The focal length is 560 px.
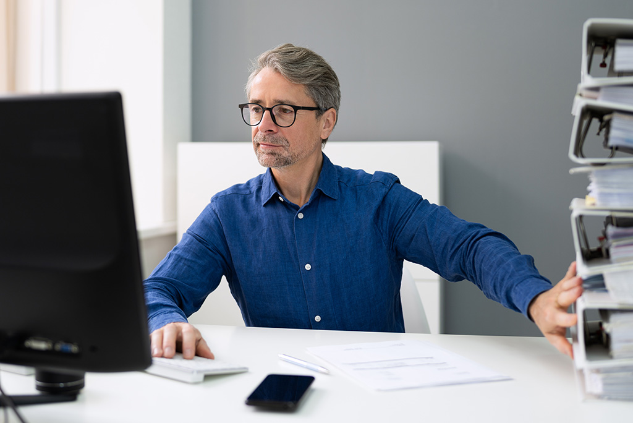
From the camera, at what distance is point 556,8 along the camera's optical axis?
2654 millimetres

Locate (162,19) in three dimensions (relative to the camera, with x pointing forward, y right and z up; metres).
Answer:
(2.85, -0.78, 0.97)

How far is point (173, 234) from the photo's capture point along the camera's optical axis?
2969 mm

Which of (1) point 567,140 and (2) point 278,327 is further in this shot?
(1) point 567,140

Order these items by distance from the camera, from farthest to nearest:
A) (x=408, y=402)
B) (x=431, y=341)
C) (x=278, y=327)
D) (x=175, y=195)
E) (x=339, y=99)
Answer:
(x=175, y=195) → (x=339, y=99) → (x=278, y=327) → (x=431, y=341) → (x=408, y=402)

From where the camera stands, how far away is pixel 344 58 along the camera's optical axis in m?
2.91

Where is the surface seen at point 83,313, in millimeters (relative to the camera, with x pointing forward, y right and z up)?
(733, -303, -132)

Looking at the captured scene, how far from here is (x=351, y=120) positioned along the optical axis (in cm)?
291

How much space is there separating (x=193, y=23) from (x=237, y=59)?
0.33 m

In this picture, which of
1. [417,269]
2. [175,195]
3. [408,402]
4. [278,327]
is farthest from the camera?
[175,195]

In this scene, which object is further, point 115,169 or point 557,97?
point 557,97

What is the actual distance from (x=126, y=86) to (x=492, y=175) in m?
1.93

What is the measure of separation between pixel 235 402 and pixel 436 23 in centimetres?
237

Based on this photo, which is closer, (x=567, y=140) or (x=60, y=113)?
(x=60, y=113)

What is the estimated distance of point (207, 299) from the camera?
2750 mm

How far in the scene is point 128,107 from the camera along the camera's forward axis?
297cm

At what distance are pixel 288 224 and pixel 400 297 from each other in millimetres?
413

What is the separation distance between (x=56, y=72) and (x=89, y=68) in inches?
6.4

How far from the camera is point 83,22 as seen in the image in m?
2.97

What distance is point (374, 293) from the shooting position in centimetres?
165

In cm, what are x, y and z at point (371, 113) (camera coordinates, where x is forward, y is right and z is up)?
(288, 28, 50)

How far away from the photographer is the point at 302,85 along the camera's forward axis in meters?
1.79

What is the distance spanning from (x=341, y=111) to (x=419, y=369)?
2063mm
